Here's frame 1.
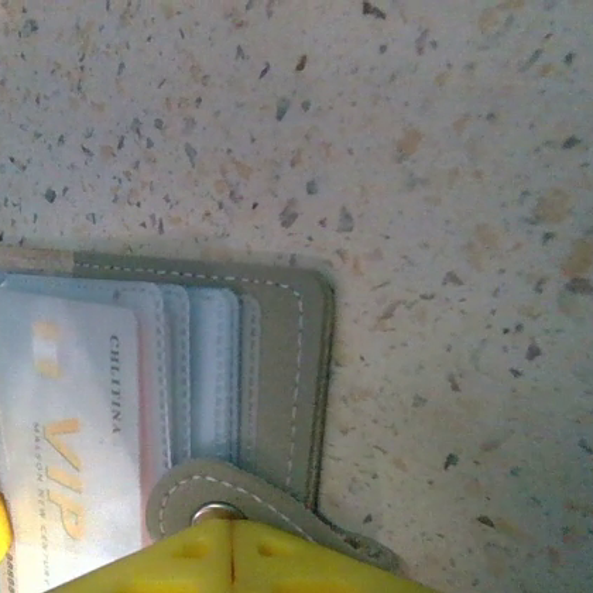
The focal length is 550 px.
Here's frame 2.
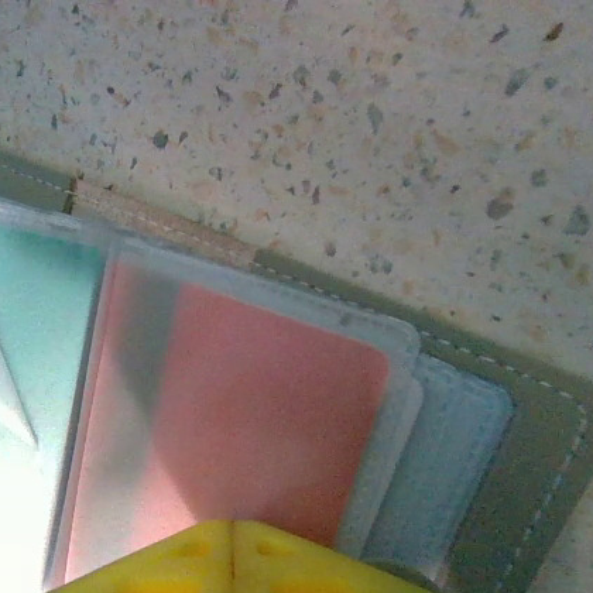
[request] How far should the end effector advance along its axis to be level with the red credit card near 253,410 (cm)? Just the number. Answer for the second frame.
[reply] 0.6
